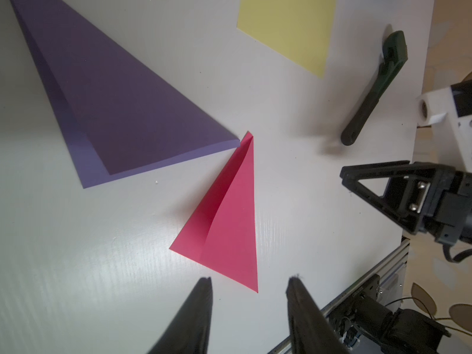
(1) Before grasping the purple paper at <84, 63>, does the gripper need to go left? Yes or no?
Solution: Yes
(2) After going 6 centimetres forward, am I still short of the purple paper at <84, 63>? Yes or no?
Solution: Yes
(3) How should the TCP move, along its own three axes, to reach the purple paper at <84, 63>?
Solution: 11.7 centimetres to the left, then 9.2 centimetres up, then 9.5 centimetres forward
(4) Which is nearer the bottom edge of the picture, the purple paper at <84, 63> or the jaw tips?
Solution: The jaw tips
